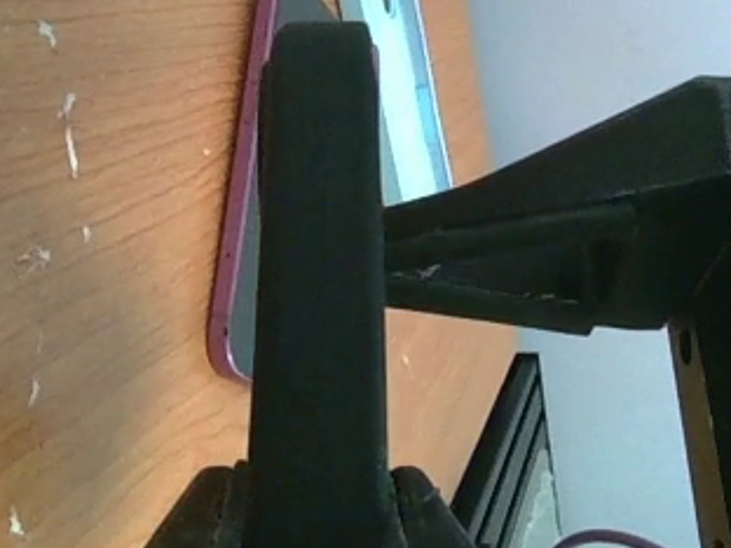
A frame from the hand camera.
pixel x=153, y=26 distance to camera: 249 mm
camera-to-pixel x=315, y=265 distance: 89 mm
sensor-to-pixel x=336, y=303 distance: 88 mm
pixel x=324, y=406 range from camera: 84 mm
camera range to pixel x=394, y=275: 167 mm
pixel x=664, y=165 depth value: 143 mm
depth of pixel x=12, y=249: 194 mm
range pixel x=12, y=249 to pixel x=153, y=26: 86 mm
